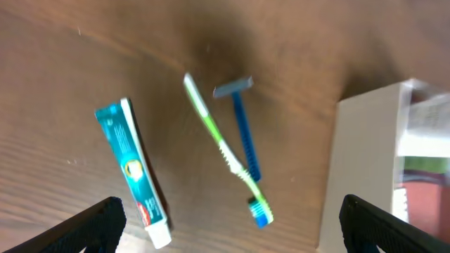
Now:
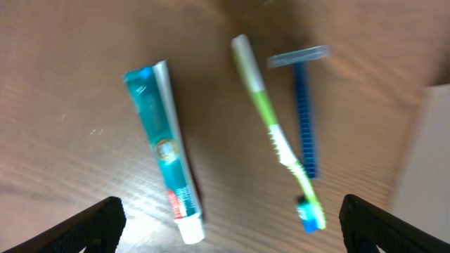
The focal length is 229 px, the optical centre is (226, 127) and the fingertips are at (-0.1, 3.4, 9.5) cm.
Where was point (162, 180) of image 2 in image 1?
[131, 195]
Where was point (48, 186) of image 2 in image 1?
[28, 213]
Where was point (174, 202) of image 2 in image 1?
[142, 212]
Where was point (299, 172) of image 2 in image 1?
[246, 177]
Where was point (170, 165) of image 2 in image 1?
[137, 181]
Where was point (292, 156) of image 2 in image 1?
[239, 164]
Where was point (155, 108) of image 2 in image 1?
[122, 136]
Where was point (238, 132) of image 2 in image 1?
[193, 150]
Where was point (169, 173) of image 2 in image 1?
[137, 188]
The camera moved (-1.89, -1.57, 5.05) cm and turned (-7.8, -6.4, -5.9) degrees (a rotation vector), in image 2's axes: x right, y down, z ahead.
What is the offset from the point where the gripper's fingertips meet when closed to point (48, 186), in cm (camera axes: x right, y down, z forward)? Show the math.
In image 1: (28, 213)
Lens distortion: small
Without the rotation = (28, 213) rotated by (7.8, 6.4, 5.9) degrees = (69, 157)
Disparity in y = 157 − 186 = -29 px
Pixels from centre = 157 − 127 = 30 px
Depth = (focal length × move down − pixels from centre × move ahead) / disparity = (229 × (-1.57) − 30 × 5.05) / (-29) = (-359.53 − 151.5) / (-29) = -511.03 / (-29) = 17.6 cm
Right of the camera ≈ -13.8 cm
Down from the camera ≈ 4.7 cm
Offset = (right, down, depth) − fingertips = (-13.8, 4.7, 17.6) − (-0.1, 3.4, 9.5) = (-13.7, 1.3, 8.1) cm
Between the fingers? no
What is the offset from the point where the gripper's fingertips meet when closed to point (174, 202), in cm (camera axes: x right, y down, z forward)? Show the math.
In image 1: (142, 212)
Lens distortion: small
Without the rotation = (142, 212) rotated by (7.8, 6.4, 5.9) degrees = (166, 169)
Disparity in y = 169 − 202 = -33 px
Pixels from centre = 169 − 127 = 42 px
Depth = (focal length × move down − pixels from centre × move ahead) / disparity = (229 × (-1.57) − 42 × 5.05) / (-33) = (-359.53 − 212.1) / (-33) = -571.63 / (-33) = 17.3 cm
Right of the camera = (x − centre x) × depth / focal length = (174 − 226) × 17.3 / 229 = -3.9 cm
Down from the camera = (y − centre y) × depth / focal length = (202 − 127) × 17.3 / 229 = 5.7 cm
Offset = (right, down, depth) − fingertips = (-3.9, 5.7, 17.3) − (-0.1, 3.4, 9.5) = (-3.8, 2.3, 7.8) cm
Between the fingers? no
